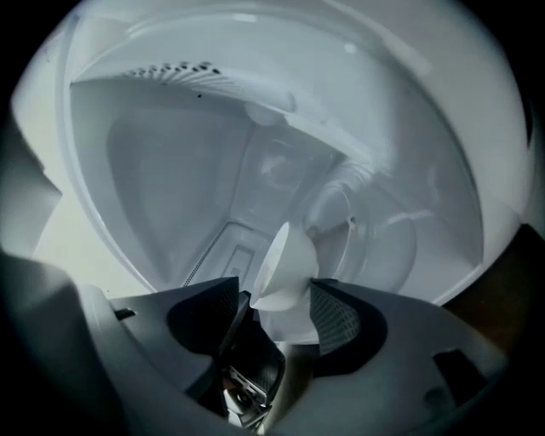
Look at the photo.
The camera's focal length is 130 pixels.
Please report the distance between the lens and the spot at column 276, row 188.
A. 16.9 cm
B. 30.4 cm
B. 30.4 cm
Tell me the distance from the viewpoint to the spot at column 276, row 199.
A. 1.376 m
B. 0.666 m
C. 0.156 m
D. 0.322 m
D. 0.322 m
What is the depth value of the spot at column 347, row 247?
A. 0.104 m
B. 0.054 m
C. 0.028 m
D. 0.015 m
A. 0.104 m
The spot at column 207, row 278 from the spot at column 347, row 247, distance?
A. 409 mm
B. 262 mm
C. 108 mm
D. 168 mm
B. 262 mm
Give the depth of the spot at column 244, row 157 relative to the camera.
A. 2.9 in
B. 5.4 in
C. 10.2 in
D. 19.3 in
C. 10.2 in
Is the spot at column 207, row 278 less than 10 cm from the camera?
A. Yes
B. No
B. No
